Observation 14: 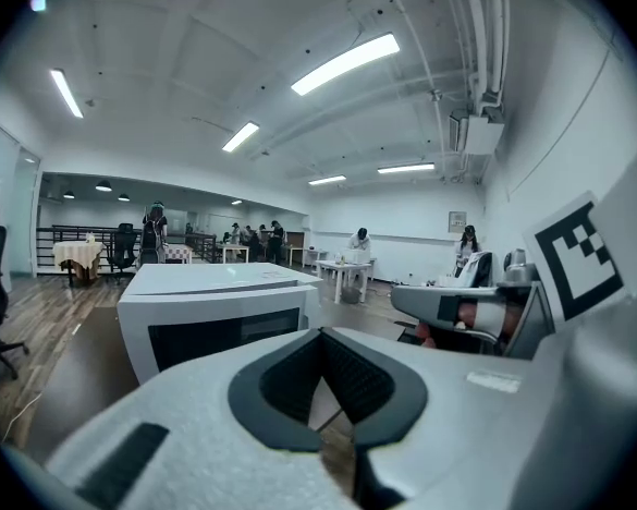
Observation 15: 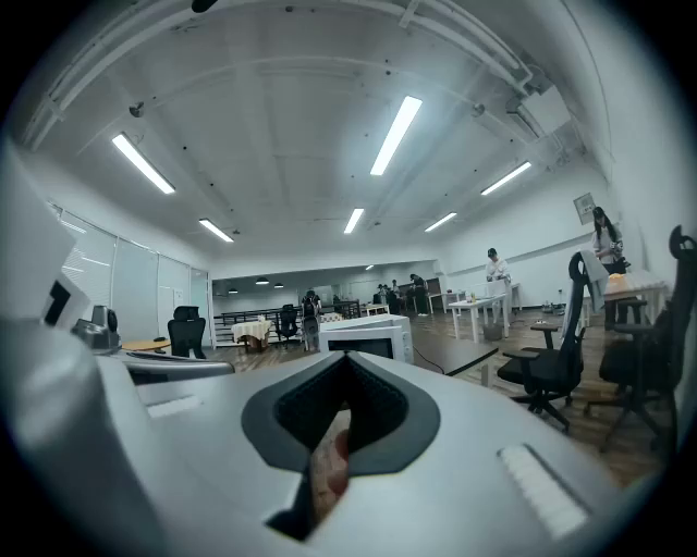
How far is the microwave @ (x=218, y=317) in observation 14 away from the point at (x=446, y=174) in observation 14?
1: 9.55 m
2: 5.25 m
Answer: 2
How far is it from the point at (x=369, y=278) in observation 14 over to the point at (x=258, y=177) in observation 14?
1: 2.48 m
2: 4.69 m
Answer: 2
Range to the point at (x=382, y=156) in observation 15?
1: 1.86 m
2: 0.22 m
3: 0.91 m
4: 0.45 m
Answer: 1
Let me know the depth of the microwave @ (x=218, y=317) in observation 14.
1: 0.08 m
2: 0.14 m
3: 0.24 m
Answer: 3
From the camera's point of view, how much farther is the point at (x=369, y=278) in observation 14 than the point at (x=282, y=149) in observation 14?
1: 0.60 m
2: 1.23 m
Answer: 2
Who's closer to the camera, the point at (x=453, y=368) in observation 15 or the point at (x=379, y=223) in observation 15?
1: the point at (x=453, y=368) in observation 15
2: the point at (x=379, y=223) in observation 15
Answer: 1
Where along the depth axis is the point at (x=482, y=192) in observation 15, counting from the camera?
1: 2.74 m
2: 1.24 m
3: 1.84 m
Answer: 1
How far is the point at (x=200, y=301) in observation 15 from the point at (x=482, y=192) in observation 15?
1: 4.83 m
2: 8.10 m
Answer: 2
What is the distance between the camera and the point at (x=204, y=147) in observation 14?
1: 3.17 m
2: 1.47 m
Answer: 1
